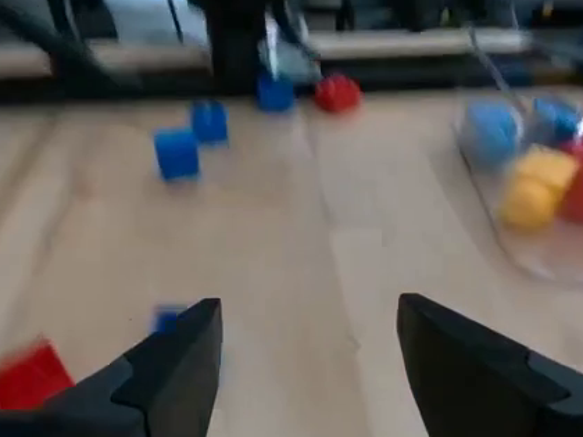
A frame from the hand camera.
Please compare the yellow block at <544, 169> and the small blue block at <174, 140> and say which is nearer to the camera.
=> yellow block
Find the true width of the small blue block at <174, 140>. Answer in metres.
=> 0.031
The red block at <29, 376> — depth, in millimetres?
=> 205
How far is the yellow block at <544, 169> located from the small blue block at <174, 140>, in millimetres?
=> 261
